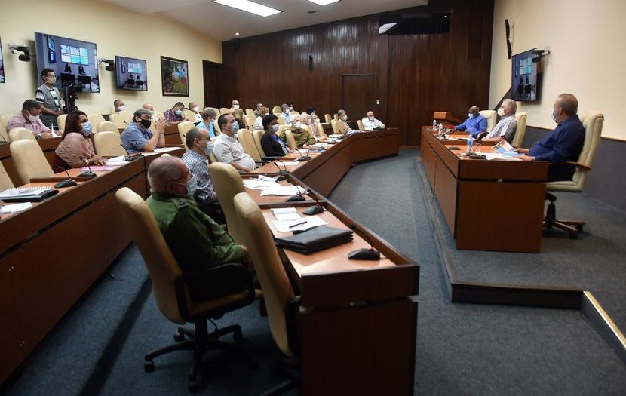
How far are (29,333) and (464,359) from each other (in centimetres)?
212

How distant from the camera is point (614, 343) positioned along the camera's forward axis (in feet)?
8.17

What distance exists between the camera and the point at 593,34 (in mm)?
6016

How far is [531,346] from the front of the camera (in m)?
2.55

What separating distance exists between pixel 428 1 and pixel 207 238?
12.1 meters

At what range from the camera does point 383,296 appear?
1702 mm

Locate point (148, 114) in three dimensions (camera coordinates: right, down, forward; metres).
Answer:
(-1.90, -0.97, 5.42)

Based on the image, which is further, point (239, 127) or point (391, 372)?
point (239, 127)

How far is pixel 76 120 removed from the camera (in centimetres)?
425

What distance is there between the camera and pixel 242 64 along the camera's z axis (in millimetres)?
14719

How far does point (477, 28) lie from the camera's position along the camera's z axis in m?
12.2

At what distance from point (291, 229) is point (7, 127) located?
5.69 m

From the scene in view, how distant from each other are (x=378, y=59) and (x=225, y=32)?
4490 millimetres

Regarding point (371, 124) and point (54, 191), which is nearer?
point (54, 191)

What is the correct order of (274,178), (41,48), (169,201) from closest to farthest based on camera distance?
(169,201) → (274,178) → (41,48)

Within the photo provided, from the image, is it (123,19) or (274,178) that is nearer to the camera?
(274,178)

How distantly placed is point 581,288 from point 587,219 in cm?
201

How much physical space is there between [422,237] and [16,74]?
6.49 metres

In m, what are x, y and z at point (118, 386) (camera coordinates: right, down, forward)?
(-0.92, 0.89, 2.21)

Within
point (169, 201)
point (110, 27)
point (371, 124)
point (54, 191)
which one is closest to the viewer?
point (169, 201)

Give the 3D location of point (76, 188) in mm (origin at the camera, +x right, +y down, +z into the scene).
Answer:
(-1453, -56, 2877)

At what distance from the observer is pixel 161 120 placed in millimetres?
5523

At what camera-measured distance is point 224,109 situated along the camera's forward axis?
41.5ft
